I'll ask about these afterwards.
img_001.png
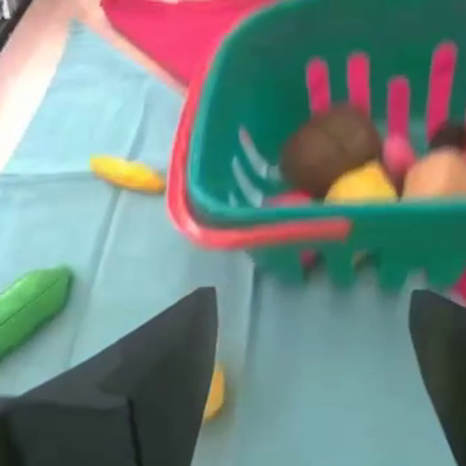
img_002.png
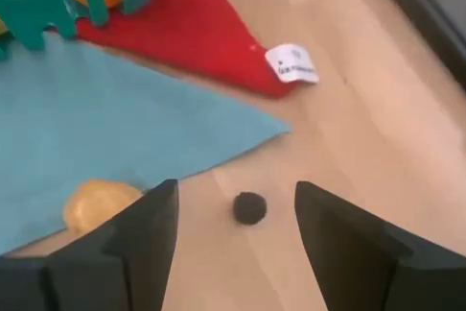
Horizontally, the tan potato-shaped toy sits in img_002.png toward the left.
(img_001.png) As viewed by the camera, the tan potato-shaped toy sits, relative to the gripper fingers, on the right.
